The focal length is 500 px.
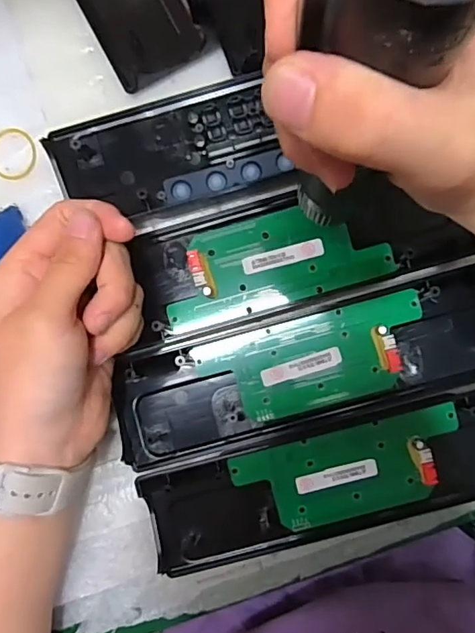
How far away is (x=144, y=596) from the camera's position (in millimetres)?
304

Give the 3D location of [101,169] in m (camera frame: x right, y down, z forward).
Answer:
(-0.082, -0.088, 0.321)

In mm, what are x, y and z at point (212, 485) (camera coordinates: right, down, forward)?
(-15, 105, 302)

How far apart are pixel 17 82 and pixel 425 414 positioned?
32.2 cm

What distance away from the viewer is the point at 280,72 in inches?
5.08

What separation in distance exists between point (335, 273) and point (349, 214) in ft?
0.117

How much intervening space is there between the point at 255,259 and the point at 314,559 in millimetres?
191

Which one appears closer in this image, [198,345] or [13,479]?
[13,479]

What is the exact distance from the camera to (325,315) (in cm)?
30.1

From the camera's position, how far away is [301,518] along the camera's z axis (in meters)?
0.289

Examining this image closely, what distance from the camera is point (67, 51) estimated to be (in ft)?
1.092

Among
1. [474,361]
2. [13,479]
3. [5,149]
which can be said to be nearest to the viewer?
[13,479]

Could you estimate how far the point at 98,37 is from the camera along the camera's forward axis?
12.88 inches

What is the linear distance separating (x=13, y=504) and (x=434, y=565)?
12.76 inches

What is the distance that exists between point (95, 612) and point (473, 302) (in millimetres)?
305

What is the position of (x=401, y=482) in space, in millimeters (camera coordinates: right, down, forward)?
(99, 100, 288)

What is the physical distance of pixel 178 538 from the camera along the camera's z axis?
0.971ft

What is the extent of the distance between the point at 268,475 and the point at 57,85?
272 mm

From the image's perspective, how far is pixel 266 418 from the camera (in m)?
0.297

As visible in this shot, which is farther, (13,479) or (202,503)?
(202,503)

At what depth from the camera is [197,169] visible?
0.322 metres

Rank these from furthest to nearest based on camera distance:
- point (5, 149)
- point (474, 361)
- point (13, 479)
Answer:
point (5, 149), point (474, 361), point (13, 479)

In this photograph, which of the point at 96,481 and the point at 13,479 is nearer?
the point at 13,479
